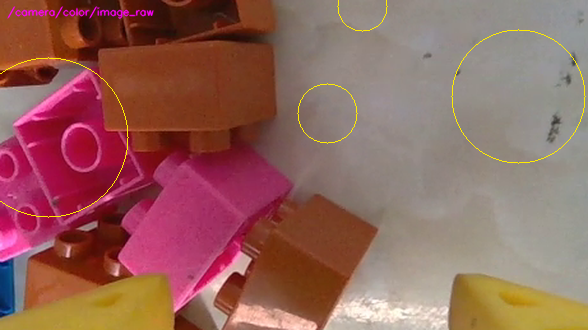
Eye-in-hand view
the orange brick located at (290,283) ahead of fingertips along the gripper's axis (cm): 1.6
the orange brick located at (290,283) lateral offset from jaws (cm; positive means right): -0.5
